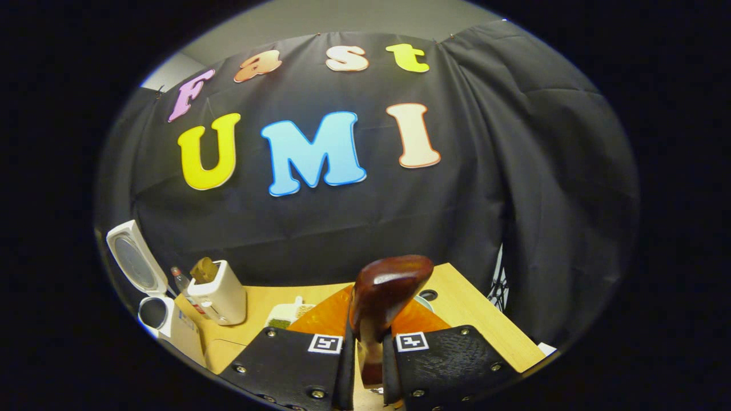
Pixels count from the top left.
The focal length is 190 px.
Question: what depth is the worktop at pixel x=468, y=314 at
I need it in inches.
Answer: approx. 13.5 in

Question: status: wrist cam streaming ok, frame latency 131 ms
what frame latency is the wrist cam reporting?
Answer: 131 ms

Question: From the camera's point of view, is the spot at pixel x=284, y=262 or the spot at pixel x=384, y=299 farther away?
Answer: the spot at pixel x=284, y=262

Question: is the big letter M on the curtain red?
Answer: No, the M is blue.

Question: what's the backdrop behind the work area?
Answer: It's a dark cloth hung up with colourful letters on it.

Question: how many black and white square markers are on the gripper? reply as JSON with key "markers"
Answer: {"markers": 2}

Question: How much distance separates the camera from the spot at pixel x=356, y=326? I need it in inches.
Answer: approx. 3.1 in

